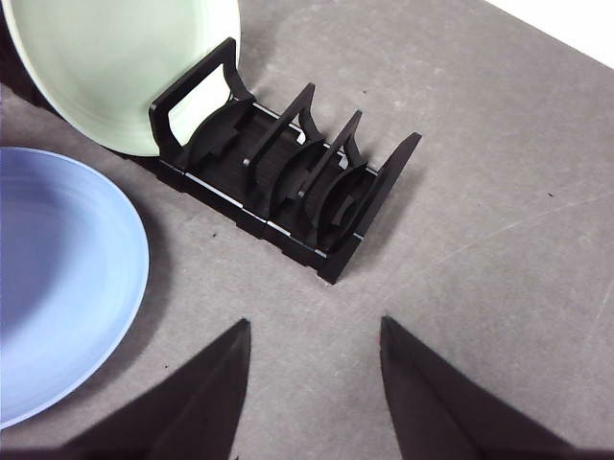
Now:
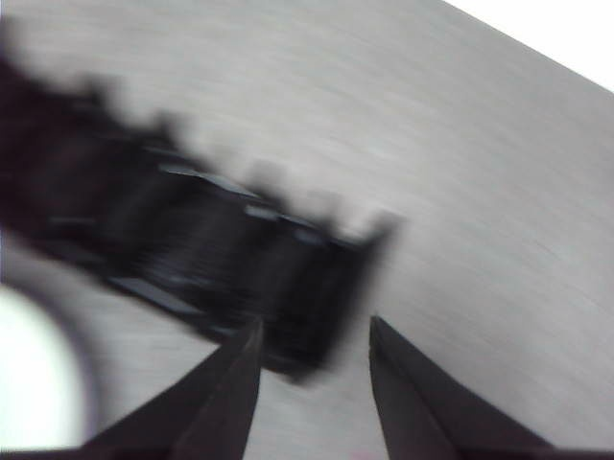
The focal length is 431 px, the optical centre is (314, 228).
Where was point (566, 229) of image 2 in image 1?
[570, 181]
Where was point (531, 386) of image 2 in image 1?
[531, 302]
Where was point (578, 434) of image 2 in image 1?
[575, 346]
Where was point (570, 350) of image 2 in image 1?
[569, 277]
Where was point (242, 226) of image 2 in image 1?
[280, 144]
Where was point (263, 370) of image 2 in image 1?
[292, 260]
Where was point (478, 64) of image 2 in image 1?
[494, 42]
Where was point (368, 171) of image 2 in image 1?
[391, 118]
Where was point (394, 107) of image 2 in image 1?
[416, 70]
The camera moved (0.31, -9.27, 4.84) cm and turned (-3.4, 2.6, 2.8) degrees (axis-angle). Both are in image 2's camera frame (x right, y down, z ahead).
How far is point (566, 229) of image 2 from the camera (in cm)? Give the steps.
Same point in image 1: (570, 181)
Lens distortion: small
With the camera's turn undone = (570, 181) rotated by (3.4, -2.6, -2.8) degrees = (543, 145)
Parallax in y = 145 − 229 = -84 px
Pixels from centre = 145 − 228 = -83 px
Depth = (focal length × move down − pixels from centre × move ahead) ÷ parallax = (431 × (-9.27) − (-83) × 4.84) ÷ (-84) = (-3995.37 − (-401.72)) ÷ (-84) = -3593.65 ÷ (-84) = 42.8 cm
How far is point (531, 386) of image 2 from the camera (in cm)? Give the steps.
Same point in image 1: (531, 302)
Lens distortion: small
With the camera's turn undone = (531, 302) rotated by (3.4, -2.6, -2.8) degrees = (508, 265)
Parallax in y = 265 − 386 = -121 px
Pixels from centre = 265 − 228 = 37 px
Depth = (focal length × move down − pixels from centre × move ahead) ÷ parallax = (431 × (-9.27) − 37 × 4.84) ÷ (-121) = (-3995.37 − 179.08) ÷ (-121) = -4174.45 ÷ (-121) = 34.5 cm
